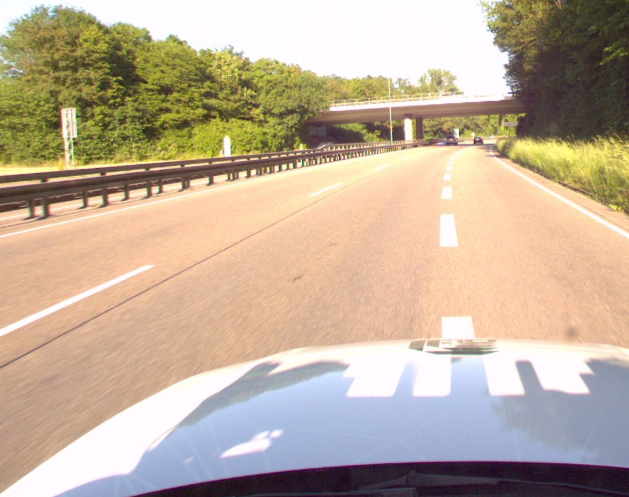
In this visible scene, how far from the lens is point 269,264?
700cm

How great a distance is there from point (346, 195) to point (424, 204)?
3118 millimetres

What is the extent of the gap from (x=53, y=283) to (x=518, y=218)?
6.99m

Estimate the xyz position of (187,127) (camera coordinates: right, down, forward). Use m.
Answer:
(-14.90, -14.70, 69.49)

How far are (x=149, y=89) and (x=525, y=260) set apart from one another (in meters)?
73.7

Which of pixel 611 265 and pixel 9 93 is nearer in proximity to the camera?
pixel 611 265

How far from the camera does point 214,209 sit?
12.5 metres

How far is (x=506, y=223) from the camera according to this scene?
894 cm

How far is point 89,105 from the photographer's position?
70199 mm

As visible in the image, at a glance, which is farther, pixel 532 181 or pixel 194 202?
pixel 532 181

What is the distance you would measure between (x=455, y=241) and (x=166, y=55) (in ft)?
227

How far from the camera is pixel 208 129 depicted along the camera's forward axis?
70.5m

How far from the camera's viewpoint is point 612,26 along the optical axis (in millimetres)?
15703

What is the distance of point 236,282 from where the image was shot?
20.6 feet

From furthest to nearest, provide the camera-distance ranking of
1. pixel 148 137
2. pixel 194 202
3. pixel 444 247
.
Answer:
1. pixel 148 137
2. pixel 194 202
3. pixel 444 247

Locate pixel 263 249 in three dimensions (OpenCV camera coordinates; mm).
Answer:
(-628, -15, 7993)

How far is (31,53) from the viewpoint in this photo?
59.0 m

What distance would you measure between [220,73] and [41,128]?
25420 millimetres

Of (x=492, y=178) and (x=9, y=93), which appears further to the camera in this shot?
(x=9, y=93)

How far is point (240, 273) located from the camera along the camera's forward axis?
6628mm

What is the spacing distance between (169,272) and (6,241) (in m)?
3.99

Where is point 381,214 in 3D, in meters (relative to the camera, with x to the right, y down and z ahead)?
(1.35, -0.64, 10.71)

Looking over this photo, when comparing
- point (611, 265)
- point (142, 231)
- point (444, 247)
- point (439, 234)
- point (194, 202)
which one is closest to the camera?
point (611, 265)
